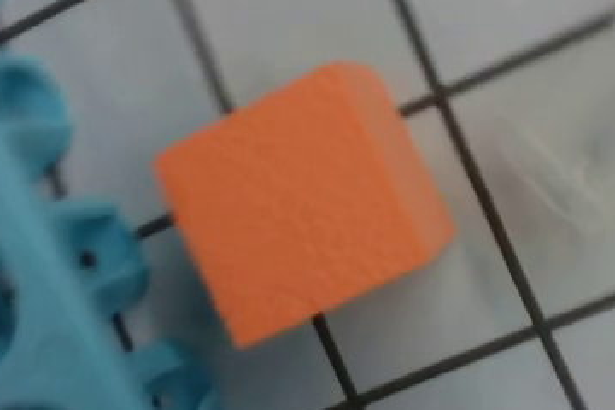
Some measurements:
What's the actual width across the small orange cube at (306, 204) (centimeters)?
4.4 cm
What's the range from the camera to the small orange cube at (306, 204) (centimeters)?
16.2 cm
